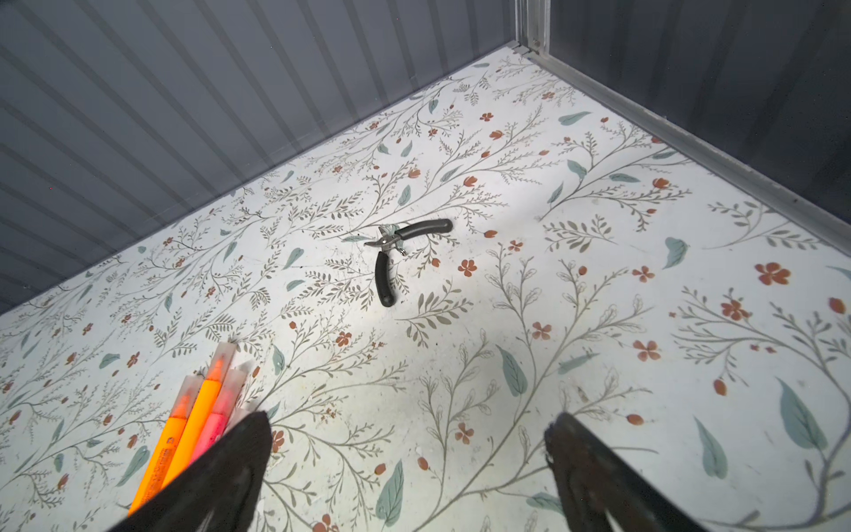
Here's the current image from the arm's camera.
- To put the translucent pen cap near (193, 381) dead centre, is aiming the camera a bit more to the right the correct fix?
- No
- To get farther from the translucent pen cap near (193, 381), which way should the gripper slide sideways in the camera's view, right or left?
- Right
